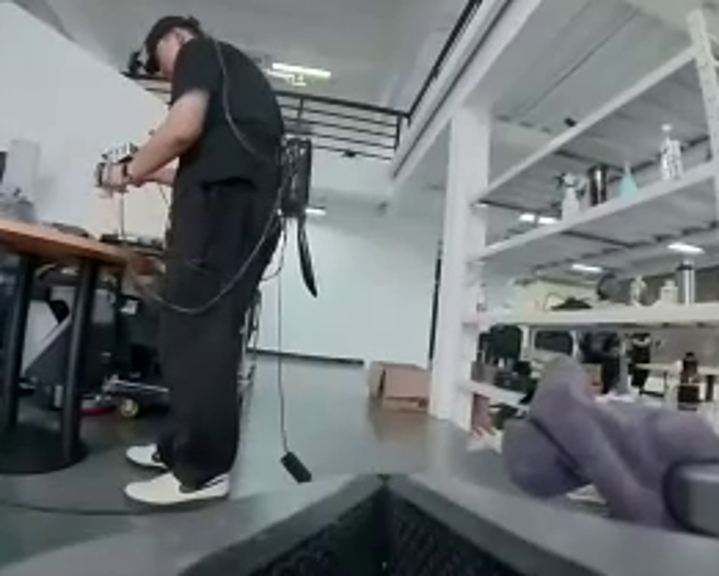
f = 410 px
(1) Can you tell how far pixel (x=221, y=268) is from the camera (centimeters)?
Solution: 112.5 cm
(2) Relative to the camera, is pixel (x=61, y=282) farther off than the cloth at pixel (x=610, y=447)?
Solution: Yes
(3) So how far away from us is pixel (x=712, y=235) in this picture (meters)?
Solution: 1.517 m
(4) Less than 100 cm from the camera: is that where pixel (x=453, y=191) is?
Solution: No
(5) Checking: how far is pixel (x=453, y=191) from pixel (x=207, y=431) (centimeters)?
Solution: 236.4 cm
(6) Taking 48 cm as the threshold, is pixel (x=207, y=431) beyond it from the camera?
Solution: Yes
